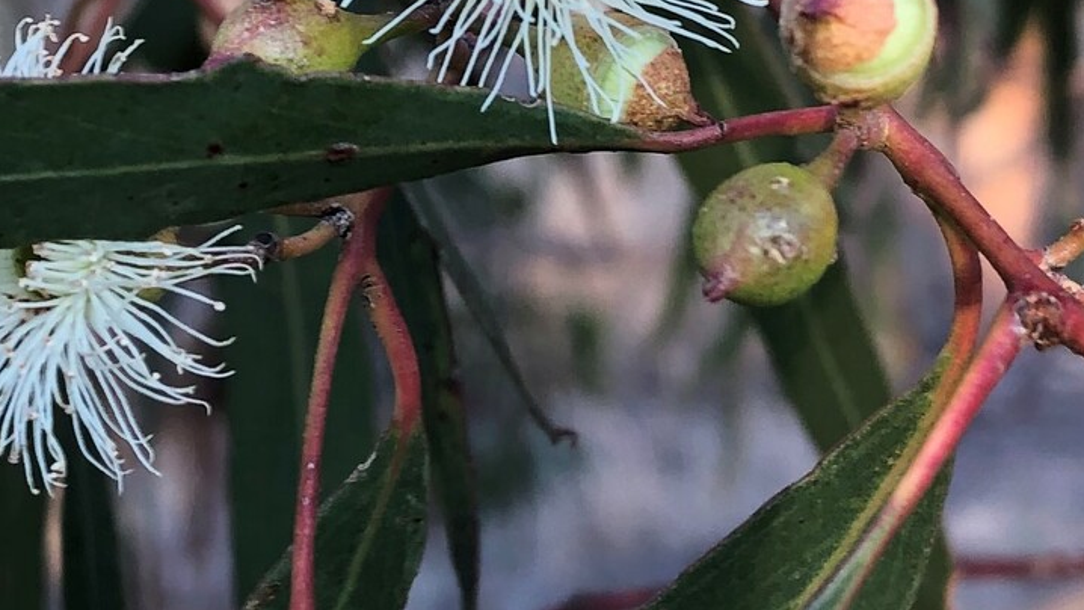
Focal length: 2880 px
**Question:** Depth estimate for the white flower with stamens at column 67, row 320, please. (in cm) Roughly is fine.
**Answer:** 18cm.

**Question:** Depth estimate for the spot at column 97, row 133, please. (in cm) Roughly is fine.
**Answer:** 14cm.

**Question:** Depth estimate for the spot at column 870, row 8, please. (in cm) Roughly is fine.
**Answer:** 15cm.

